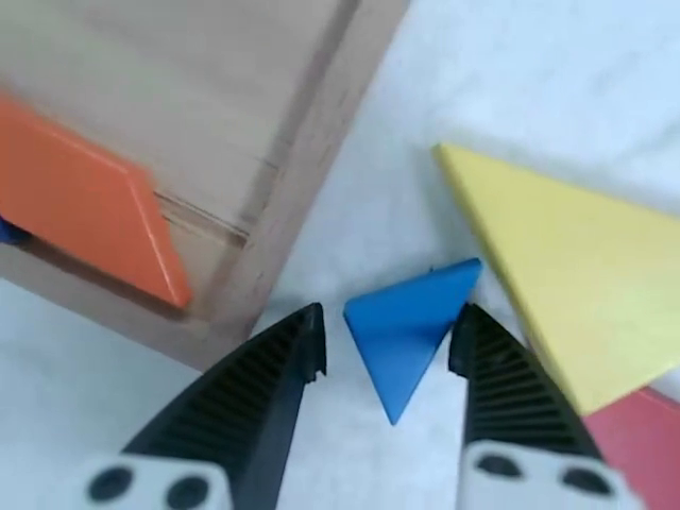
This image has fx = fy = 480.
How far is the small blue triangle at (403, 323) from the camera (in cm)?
12.6
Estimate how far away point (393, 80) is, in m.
0.11
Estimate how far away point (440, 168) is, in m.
0.12
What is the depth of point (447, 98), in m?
0.11
